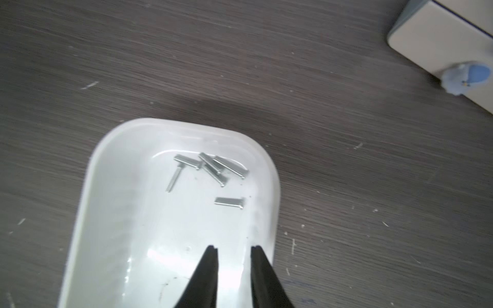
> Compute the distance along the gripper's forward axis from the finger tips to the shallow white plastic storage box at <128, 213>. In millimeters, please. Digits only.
77
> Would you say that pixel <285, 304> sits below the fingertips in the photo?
yes
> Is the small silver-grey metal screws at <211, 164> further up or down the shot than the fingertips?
up
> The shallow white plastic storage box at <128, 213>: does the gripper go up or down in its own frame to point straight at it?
down
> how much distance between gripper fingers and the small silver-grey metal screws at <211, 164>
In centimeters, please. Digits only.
11.9
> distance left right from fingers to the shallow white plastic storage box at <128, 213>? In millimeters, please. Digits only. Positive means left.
120
